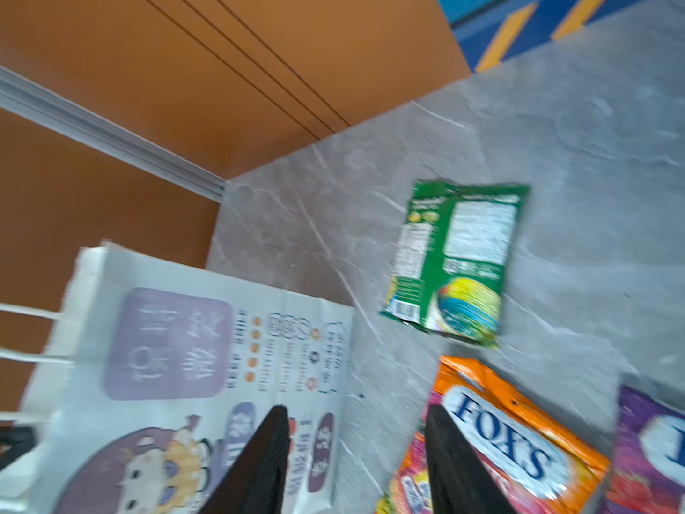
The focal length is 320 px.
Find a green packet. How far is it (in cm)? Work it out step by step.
Pixel: (455, 240)
Endpoints: (437, 331), (469, 185)
Apparent span = sqrt((469 - 437)**2 + (331 - 185)**2) = 149 px
Real span ~ 15.3 cm
Depth = focal length * real span / apparent span = 320 * 15.3 / 149 = 32.9 cm
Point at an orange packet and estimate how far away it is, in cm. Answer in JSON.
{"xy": [545, 470], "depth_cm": 23.1}
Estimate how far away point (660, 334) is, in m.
0.231
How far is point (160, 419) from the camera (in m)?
0.229
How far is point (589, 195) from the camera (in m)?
0.285
